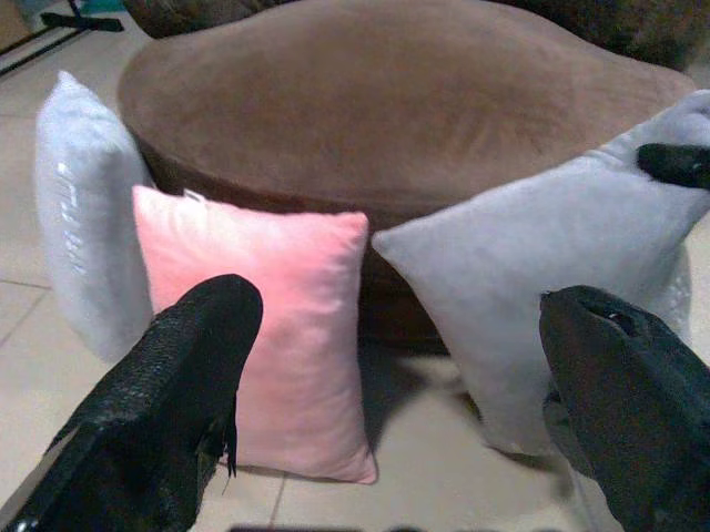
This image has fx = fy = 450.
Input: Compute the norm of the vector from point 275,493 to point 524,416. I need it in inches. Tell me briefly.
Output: Best guess: 14.4 in.
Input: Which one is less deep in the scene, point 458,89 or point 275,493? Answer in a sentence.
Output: Pretty sure it's point 458,89.
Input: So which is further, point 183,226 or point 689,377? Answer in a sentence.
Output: It would be point 183,226.
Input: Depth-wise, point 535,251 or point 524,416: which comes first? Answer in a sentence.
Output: Point 535,251 is nearer the lens.
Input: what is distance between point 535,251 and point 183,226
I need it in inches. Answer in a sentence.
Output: The distance is about 13.7 in.
